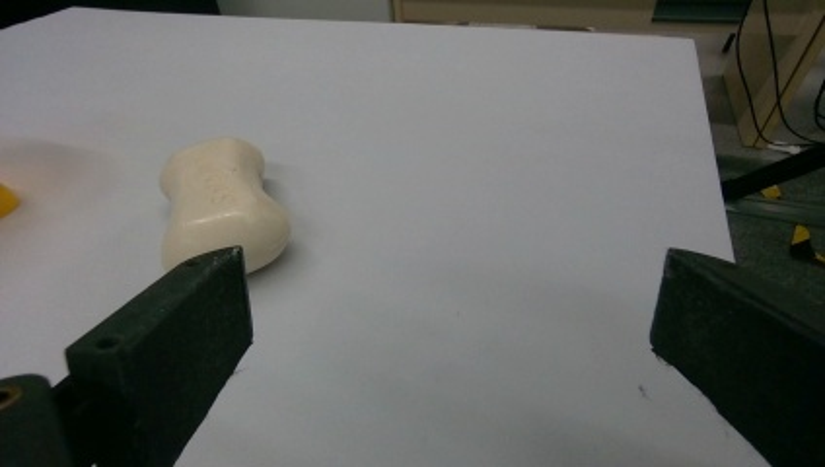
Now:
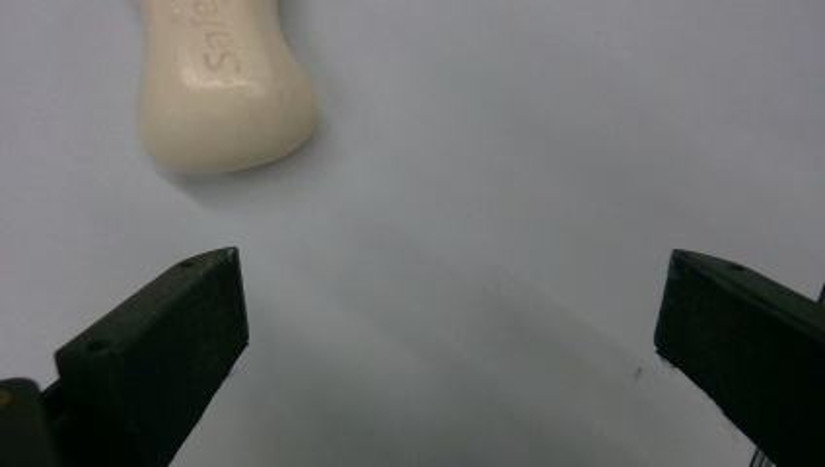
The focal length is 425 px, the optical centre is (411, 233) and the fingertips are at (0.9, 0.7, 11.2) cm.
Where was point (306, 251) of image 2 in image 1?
[291, 327]
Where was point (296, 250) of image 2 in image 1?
[283, 328]
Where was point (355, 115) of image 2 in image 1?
[323, 236]
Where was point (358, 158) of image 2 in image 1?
[329, 259]
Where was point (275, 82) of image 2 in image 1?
[258, 204]
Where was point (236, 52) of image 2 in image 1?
[232, 194]
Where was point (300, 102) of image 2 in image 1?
[276, 215]
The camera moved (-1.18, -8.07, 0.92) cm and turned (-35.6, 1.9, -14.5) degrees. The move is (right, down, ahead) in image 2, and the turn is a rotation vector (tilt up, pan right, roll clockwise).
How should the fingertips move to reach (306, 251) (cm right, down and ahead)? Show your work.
In image 1: (291, 327)
Lens distortion: small
With the camera's turn undone = (291, 327) rotated by (35.6, -1.9, 14.5) degrees = (279, 14)
Parallax in y = 14 − 251 = -237 px
Pixels from centre = 14 − 233 = -219 px
Depth = (focal length × move down − pixels from centre × move ahead) / parallax = (425 × (-8.07) − (-219) × 0.92) / (-237) = (-3429.75 − (-201.48)) / (-237) = -3228.27 / (-237) = 13.6 cm
Right of the camera = (x − centre x) × depth / focal length = (306 − 411) × 13.6 / 425 = -3.4 cm
Down from the camera = (y − centre y) × depth / focal length = (251 − 233) × 13.6 / 425 = 0.6 cm
Offset = (right, down, depth) − fingertips = (-3.4, 0.6, 13.6) − (0.9, 0.7, 11.2) = (-4.3, -0.1, 2.4) cm
Would the fingertips close on that exact spot? no
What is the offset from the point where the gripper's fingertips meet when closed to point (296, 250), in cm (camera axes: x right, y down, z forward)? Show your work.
In image 1: (283, 328)
Lens distortion: small
With the camera's turn undone = (283, 328) rotated by (35.6, -1.9, 14.5) degrees = (270, 12)
Parallax in y = 12 − 250 = -238 px
Pixels from centre = 12 − 233 = -221 px
Depth = (focal length × move down − pixels from centre × move ahead) / parallax = (425 × (-8.07) − (-221) × 0.92) / (-238) = (-3429.75 − (-203.32)) / (-238) = -3226.43 / (-238) = 13.6 cm
Right of the camera = (x − centre x) × depth / focal length = (296 − 411) × 13.6 / 425 = -3.7 cm
Down from the camera = (y − centre y) × depth / focal length = (250 − 233) × 13.6 / 425 = 0.5 cm
Offset = (right, down, depth) − fingertips = (-3.7, 0.5, 13.6) − (0.9, 0.7, 11.2) = (-4.6, -0.2, 2.4) cm
Would the fingertips close on that exact spot? no
